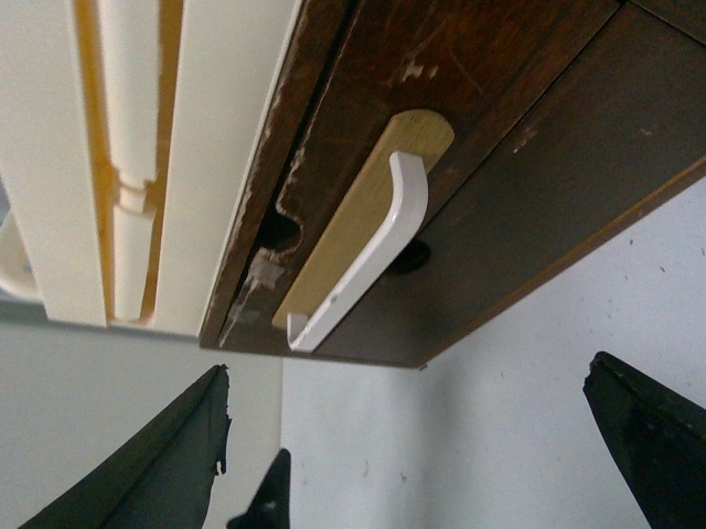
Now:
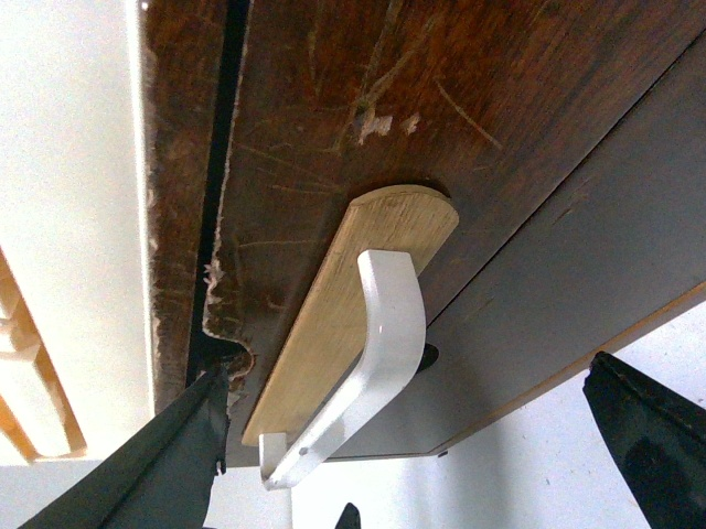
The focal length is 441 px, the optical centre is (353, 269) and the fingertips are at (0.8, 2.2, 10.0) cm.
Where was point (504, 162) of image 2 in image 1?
[484, 103]
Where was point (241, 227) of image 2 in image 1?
[324, 126]
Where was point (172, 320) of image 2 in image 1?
[260, 193]
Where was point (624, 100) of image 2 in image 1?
[554, 71]
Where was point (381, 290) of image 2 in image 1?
[404, 176]
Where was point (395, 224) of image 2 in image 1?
[416, 134]
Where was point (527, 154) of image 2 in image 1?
[497, 99]
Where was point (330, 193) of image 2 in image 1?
[380, 109]
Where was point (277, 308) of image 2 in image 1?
[329, 192]
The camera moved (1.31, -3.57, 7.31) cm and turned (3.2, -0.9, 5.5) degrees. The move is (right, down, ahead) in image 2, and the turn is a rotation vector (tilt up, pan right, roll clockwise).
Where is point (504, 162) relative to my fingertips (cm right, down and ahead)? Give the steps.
Match in image 1: (484, 103)
Lens distortion: small
Without the rotation = (484, 103) rotated by (-3.2, 0.9, -5.5) degrees = (474, 118)
Parallax in y = 118 − 162 = -44 px
Pixels from centre = 118 − 269 = -151 px
Depth = (focal length × move down − pixels from centre × move ahead) / parallax = (441 × (-3.57) − (-151) × 7.31) / (-44) = (-1574.37 − (-1103.81)) / (-44) = -470.56 / (-44) = 10.7 cm
Right of the camera = (x − centre x) × depth / focal length = (504 − 353) × 10.7 / 441 = 3.7 cm
Down from the camera = (y − centre y) × depth / focal length = (162 − 269) × 10.7 / 441 = -2.6 cm
Offset = (right, down, depth) − fingertips = (3.7, -2.6, 10.7) − (0.8, 2.2, 10.0) = (2.9, -4.8, 0.7) cm
Would the fingertips close on that exact spot? no
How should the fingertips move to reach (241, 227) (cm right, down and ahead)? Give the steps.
Match in image 1: (324, 126)
Lens distortion: small
Without the rotation = (324, 126) rotated by (-3.2, 0.9, -5.5) degrees = (319, 156)
Parallax in x = 319 − 241 = 78 px
Pixels from centre = 319 − 353 = -34 px
Depth = (focal length × move right − pixels from centre × move ahead) / parallax = (441 × 1.31 − (-34) × 7.31) / 78 = (577.71 − (-248.54)) / 78 = 826.25 / 78 = 10.6 cm
Right of the camera = (x − centre x) × depth / focal length = (241 − 353) × 10.6 / 441 = -2.7 cm
Down from the camera = (y − centre y) × depth / focal length = (227 − 269) × 10.6 / 441 = -1.0 cm
Offset = (right, down, depth) − fingertips = (-2.7, -1.0, 10.6) − (0.8, 2.2, 10.0) = (-3.5, -3.2, 0.6) cm
Would the fingertips close on that exact spot? no
